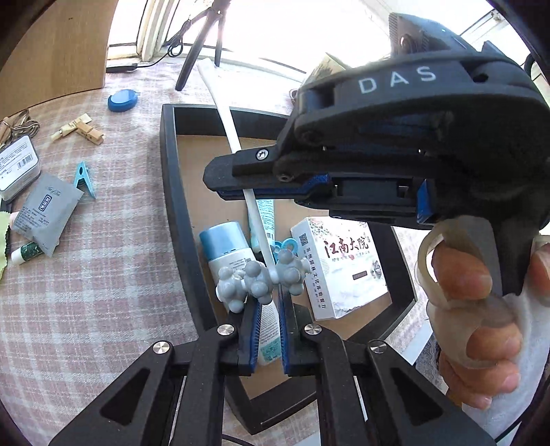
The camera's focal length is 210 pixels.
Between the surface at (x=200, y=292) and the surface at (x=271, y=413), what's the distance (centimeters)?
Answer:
12.4 cm
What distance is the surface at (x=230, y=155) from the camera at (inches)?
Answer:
4.0 in
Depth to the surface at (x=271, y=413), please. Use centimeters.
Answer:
13.1 cm
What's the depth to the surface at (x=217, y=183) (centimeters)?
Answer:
10.1 cm
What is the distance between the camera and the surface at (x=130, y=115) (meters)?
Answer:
0.215 m
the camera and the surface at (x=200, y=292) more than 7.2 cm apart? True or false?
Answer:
true
